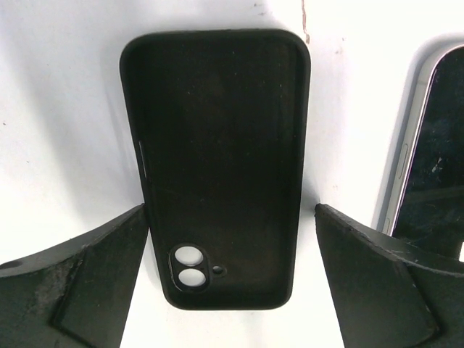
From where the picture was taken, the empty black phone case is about 126 millimeters away.
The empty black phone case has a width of 75 millimeters.
